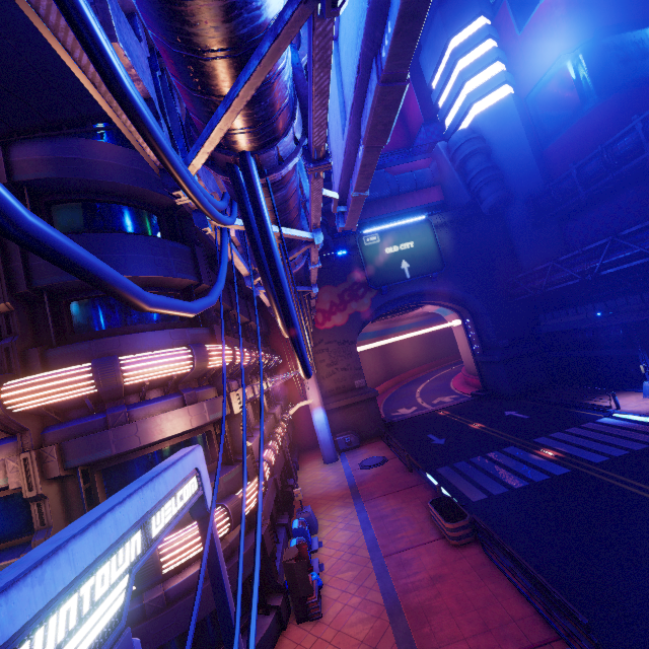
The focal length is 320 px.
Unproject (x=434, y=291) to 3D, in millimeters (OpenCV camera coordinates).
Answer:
(11168, -3345, 32938)

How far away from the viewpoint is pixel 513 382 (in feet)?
99.0

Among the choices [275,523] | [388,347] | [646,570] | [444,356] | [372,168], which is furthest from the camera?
[444,356]

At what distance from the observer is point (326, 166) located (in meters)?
4.69

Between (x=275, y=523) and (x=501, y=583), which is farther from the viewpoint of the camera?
(x=275, y=523)

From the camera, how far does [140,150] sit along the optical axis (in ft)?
11.6

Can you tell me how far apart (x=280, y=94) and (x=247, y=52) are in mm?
786

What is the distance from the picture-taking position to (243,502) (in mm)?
2623

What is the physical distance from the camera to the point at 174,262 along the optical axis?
10.6 meters

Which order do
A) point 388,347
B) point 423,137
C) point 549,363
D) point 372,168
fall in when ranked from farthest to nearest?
point 388,347 → point 423,137 → point 549,363 → point 372,168

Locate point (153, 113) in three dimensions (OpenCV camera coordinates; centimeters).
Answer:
(-209, -259, 397)

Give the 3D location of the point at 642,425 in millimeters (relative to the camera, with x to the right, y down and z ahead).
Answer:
(17650, 5602, 18016)

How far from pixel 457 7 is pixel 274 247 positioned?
1743 inches

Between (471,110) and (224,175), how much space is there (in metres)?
39.2

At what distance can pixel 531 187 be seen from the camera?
1193 inches

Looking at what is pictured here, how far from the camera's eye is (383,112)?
3680 mm

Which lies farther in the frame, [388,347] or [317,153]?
[388,347]

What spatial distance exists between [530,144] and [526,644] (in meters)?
36.0

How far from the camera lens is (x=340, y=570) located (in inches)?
492

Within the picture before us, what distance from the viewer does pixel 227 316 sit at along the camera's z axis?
1728 cm

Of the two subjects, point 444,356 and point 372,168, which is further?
point 444,356

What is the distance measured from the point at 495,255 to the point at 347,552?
2935 cm

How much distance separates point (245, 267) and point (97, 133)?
746 cm
